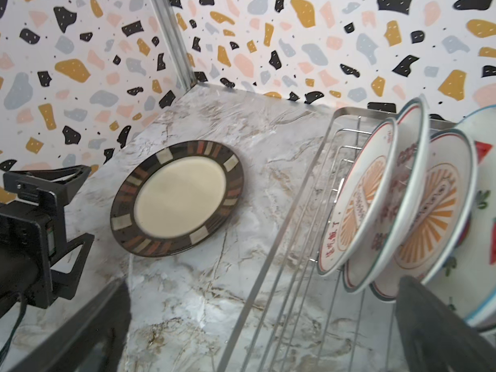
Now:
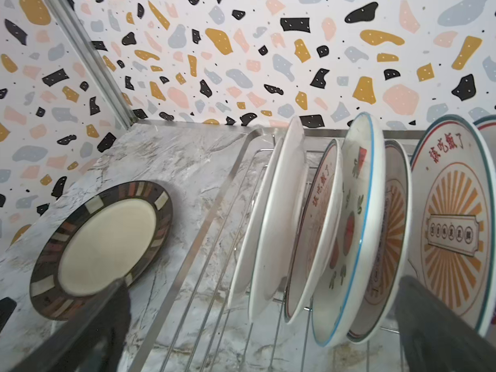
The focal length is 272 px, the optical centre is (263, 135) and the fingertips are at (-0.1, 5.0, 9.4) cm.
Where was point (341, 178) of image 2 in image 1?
[476, 166]
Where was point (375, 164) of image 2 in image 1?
out of view
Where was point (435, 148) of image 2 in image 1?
out of view
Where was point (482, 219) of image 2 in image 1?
out of view
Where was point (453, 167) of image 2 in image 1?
out of view
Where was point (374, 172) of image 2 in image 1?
out of view
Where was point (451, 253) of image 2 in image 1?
out of view
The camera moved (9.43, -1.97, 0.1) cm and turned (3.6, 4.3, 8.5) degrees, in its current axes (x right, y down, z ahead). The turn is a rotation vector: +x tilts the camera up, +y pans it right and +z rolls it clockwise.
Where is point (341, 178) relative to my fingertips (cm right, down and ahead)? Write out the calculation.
Same point in image 1: (476, 166)
Lens distortion: small
With the camera's turn undone = (476, 166) rotated by (-3.6, -4.3, -8.5) degrees = (449, 152)
Shift in x = 449 − 341 = 108 px
Pixels from centre = 449 − 263 = 186 px
Depth = (focal length × move right − pixels from centre × move ahead) / shift = (272 × 9.43 − 186 × 0.1) / 108 = (2564.96 − 18.6) / 108 = 2546.36 / 108 = 23.6 cm
Right of the camera ≈ 6.7 cm
Down from the camera ≈ 3.4 cm
From the fingertips = (right, down, depth) − fingertips = (6.7, 3.4, 23.6) − (-0.1, 5.0, 9.4) = (6.8, -1.6, 14.2) cm
Between the fingers? no
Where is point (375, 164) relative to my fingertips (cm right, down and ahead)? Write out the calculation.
Same point in image 1: out of view, so can't triangulate
Depth by eye ≈ 19.2 cm
Right of the camera = (x − centre x) × depth / focal length = (375 − 263) × 19.2 / 272 = 7.9 cm
Down from the camera = (y − centre y) × depth / focal length = (164 − 135) × 19.2 / 272 = 2.0 cm
From the fingertips = (right, down, depth) − fingertips = (7.9, 2.0, 19.2) − (-0.1, 5.0, 9.4) = (8.0, -3.0, 9.8) cm
Between the fingers? no
